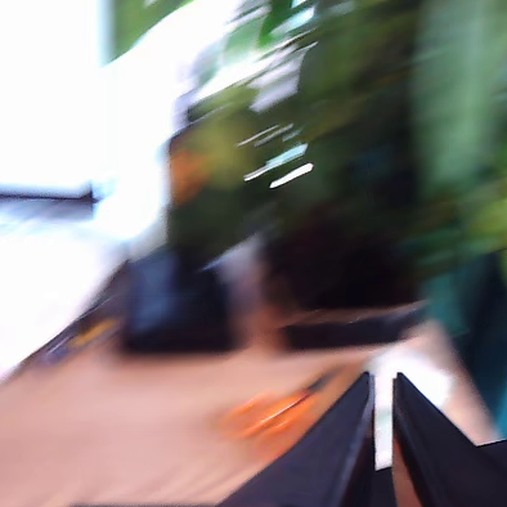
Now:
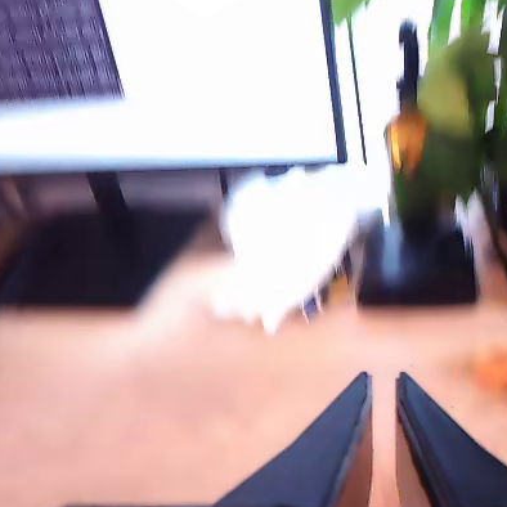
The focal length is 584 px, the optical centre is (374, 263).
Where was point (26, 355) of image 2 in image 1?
out of view
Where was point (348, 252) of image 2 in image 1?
[106, 289]
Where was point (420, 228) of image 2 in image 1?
[188, 265]
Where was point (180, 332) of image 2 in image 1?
out of view
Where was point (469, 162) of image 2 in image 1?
[242, 214]
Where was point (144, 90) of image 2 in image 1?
out of view
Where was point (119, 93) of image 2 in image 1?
out of view
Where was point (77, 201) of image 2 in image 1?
out of view
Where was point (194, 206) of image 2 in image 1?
out of view
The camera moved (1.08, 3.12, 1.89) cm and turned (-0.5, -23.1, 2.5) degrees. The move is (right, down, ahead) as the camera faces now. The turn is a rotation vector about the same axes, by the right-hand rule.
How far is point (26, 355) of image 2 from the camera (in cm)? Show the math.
In image 1: out of view, so can't triangulate
Estimated depth ≈ 46.5 cm
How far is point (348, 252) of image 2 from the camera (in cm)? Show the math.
In image 1: (106, 289)
Lens distortion: small
Corrected for the turn = (106, 289) rotated by (0.5, 23.1, -2.5) degrees = (359, 287)
Disparity in y = 287 − 252 = 35 px
Pixels from centre = 287 − 263 = 24 px
Depth = (focal length × move down − pixels from centre × move ahead) / disparity = (584 × 3.12 − 24 × 1.89) / 35 = (1822.08 − 45.36) / 35 = 1776.72 / 35 = 50.8 cm
